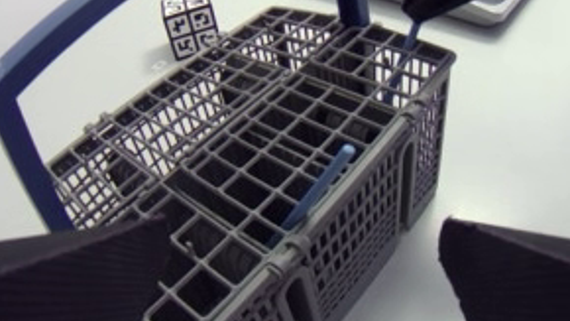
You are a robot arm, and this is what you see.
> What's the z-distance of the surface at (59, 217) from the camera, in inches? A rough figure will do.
approx. 6 in
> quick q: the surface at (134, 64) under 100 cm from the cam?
yes
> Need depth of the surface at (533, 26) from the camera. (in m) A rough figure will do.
approx. 0.46 m
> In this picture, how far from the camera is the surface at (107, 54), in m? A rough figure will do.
approx. 0.57 m
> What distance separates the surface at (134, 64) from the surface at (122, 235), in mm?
approx. 497 mm
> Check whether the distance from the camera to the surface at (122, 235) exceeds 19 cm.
no
